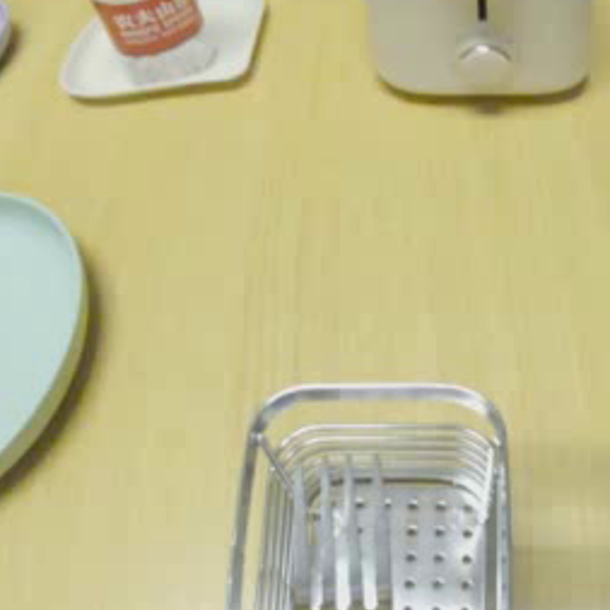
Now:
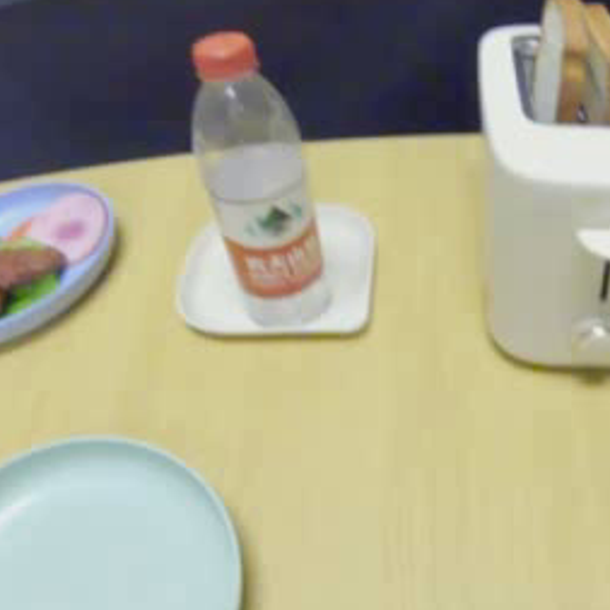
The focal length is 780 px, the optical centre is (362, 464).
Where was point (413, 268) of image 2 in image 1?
[304, 28]
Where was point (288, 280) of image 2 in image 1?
[160, 36]
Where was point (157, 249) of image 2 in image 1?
[50, 41]
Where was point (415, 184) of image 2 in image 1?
out of view
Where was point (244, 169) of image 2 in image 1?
out of view
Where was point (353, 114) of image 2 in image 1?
out of view
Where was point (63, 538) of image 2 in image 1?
out of view
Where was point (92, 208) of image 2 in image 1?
out of view
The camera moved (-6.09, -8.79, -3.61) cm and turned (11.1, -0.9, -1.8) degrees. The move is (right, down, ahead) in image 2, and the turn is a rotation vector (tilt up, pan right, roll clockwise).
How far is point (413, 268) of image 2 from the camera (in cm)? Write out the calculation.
Same point in image 1: (304, 28)
Lens distortion: too large to triangulate
Depth by eye ≈ 55.1 cm
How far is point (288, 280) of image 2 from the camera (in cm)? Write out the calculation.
Same point in image 1: (160, 36)
Lens distortion: too large to triangulate
Depth by eye ≈ 48.6 cm
